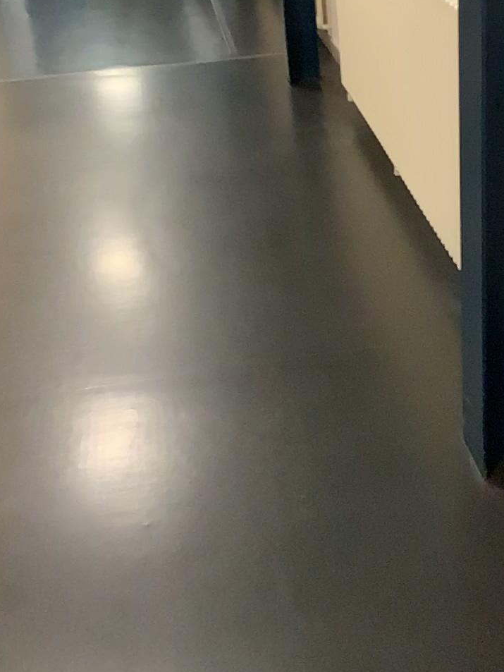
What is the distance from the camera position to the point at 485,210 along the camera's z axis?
2.16 m

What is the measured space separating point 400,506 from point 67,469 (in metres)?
0.75

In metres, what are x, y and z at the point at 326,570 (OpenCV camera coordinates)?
(0.14, 0.45, 2.17)

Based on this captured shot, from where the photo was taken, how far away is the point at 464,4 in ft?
6.79

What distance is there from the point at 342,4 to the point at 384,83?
87cm

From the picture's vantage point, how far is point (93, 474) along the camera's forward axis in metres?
2.53

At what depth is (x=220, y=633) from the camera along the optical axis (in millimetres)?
2062

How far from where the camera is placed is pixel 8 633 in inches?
83.5

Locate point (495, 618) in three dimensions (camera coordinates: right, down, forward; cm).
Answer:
(44, 50, 201)

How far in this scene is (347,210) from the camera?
148 inches

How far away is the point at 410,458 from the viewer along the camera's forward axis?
8.05 ft

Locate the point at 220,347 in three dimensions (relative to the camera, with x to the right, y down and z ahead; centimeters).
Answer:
(-8, 3, 298)

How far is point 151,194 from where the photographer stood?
402 centimetres

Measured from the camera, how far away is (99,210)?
3.93 m
